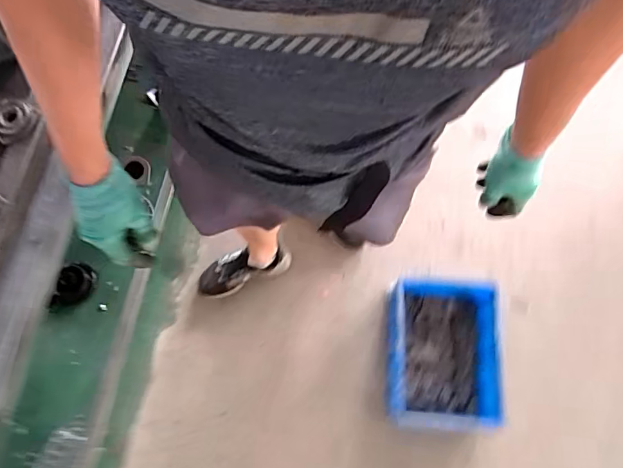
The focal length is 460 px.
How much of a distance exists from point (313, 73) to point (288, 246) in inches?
44.93

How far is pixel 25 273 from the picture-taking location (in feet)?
1.957

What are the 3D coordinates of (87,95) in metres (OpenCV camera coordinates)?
(-0.236, -0.145, 0.479)

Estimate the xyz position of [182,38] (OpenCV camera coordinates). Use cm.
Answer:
(-8.0, -12.0, 28.6)

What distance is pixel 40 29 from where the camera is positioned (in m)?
0.435

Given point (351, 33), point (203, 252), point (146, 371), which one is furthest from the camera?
point (203, 252)

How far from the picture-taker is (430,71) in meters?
0.293

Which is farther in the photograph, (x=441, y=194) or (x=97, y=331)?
(x=441, y=194)

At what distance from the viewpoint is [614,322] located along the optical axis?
1.524 metres

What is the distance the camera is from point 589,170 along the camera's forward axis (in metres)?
1.544

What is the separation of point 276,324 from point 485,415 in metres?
0.637

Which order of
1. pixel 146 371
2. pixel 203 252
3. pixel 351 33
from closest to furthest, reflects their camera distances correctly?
pixel 351 33 < pixel 146 371 < pixel 203 252

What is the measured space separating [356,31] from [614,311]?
1621mm

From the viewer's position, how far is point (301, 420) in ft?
4.303

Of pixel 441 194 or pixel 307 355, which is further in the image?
pixel 441 194

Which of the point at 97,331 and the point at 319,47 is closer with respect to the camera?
the point at 319,47

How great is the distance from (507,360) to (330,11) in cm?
134.3

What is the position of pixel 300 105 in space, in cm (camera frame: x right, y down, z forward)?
(-0.9, -9.7, 35.2)

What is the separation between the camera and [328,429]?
131.3 cm

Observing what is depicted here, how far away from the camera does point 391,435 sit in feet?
4.359

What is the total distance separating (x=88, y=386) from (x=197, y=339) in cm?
33.4

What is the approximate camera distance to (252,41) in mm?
278

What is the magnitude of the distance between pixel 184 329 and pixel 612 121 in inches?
59.70
